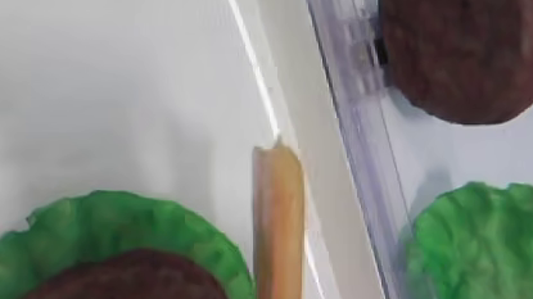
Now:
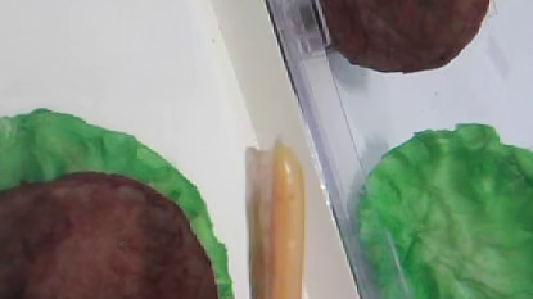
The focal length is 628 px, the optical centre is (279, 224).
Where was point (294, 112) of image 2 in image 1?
[343, 163]
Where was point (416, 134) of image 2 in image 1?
[470, 183]
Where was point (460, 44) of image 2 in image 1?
[517, 110]
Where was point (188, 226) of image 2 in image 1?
[223, 295]
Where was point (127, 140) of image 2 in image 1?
[175, 210]
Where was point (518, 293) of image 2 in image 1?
out of view
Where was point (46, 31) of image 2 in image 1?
[109, 97]
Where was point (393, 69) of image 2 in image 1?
[452, 120]
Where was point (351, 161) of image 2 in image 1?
[406, 193]
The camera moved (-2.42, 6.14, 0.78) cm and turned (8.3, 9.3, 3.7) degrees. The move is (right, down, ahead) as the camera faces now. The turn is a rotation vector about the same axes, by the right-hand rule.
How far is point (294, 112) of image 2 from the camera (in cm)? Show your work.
In image 1: (343, 163)
Lens distortion: small
Without the rotation = (343, 163) rotated by (-8.3, -9.3, -3.7) degrees = (240, 254)
Parallax in y = 254 - 112 = 142 px
Pixels from centre = 254 - 224 = 30 px
Depth = (focal length * move down - pixels from centre * move ahead) / parallax = (628 * 6.14 - 30 * 0.78) / 142 = (3855.92 - 23.4) / 142 = 3832.52 / 142 = 27.0 cm
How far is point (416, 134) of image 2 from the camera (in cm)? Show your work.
In image 1: (470, 183)
Lens distortion: small
Without the rotation = (470, 183) rotated by (-8.3, -9.3, -3.7) degrees = (363, 266)
Parallax in y = 266 - 134 = 132 px
Pixels from centre = 266 - 224 = 42 px
Depth = (focal length * move down - pixels from centre * move ahead) / parallax = (628 * 6.14 - 42 * 0.78) / 132 = (3855.92 - 32.76) / 132 = 3823.16 / 132 = 29.0 cm
